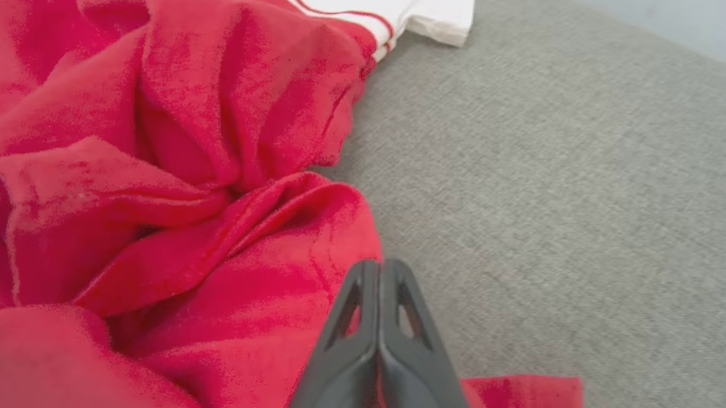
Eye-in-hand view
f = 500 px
How far is the spot at pixel column 257, row 202 from me, looking through this camera (cm)? Number only. 15.8
Tell me the depth offset from the spot at pixel column 587, row 117 to the spot at pixel column 570, row 17. In cm, please. Number only. 6.0
Is the spot at pixel column 629, row 161 in front of the spot at pixel column 601, row 349, as seen from the camera? Answer yes or no. no
what is distance of the spot at pixel column 292, row 215 to the camera
In cm, please. Number only. 15.8
Need depth of the spot at pixel column 516, row 0 from the camera. In cm, please. Number only. 28.5
Can you estimate how far the spot at pixel column 601, row 349 is from the spot at pixel column 570, row 17 (cm)? Number only. 19.9
